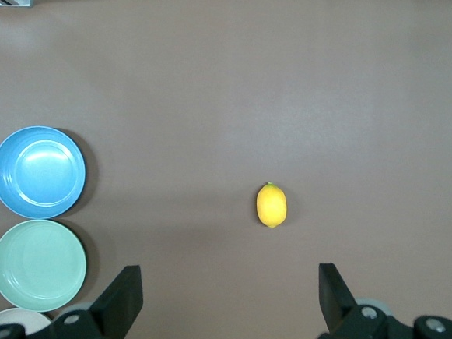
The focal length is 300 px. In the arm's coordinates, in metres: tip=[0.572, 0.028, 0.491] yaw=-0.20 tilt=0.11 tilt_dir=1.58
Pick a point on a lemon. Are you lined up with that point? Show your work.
Lemon: pixel (270, 200)
Where the gripper would land: (249, 185)
Error right in the picture ≈ 0.042 m
Error up in the picture ≈ -0.026 m
Picture right, in the arm's axes = (cos(yaw), sin(yaw)) = (cos(-0.20), sin(-0.20)) = (0.980, -0.199)
Picture up, in the arm's axes = (-sin(yaw), cos(yaw)) = (0.199, 0.980)
Move = error right × picture right + error up × picture up = 0.042 × (0.980, -0.199) + (-0.026) × (0.199, 0.980) = (0.036, -0.034) m
Goal = tip + move = (0.572, 0.028) + (0.036, -0.034) = (0.608, -0.006) m
Length of the move = √(0.036² + (-0.034)²) = 0.050 m
Lined up (within 0.02 m)? 0.050 ≥ 0.02, so no
